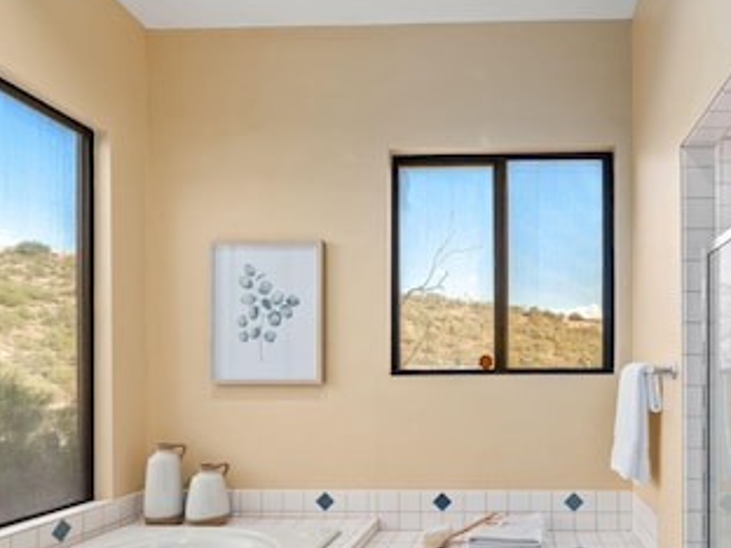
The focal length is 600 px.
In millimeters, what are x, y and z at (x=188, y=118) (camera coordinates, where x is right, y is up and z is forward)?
(-740, 676, 3106)

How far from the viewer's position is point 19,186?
8.39 feet

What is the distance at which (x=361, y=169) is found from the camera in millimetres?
2869

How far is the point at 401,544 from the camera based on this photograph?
241 cm

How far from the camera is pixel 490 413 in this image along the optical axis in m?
2.59

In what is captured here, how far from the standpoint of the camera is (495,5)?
105 inches

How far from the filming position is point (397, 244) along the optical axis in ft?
9.38

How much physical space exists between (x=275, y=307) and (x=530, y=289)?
1.16 m

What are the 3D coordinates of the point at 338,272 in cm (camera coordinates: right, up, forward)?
(-9, -1, 284)

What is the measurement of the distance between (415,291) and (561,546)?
1300 millimetres

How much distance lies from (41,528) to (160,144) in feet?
5.58

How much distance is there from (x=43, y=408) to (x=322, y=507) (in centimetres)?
113

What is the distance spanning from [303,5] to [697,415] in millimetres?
2320

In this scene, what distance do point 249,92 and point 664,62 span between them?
1836mm

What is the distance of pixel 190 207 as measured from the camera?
3.06 metres

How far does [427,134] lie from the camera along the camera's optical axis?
2.81 metres

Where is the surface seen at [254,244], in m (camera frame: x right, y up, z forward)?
(-0.45, 0.11, 2.93)

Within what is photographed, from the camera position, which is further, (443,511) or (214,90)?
(214,90)

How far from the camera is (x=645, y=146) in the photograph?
229cm

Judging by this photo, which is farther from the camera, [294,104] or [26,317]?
[294,104]
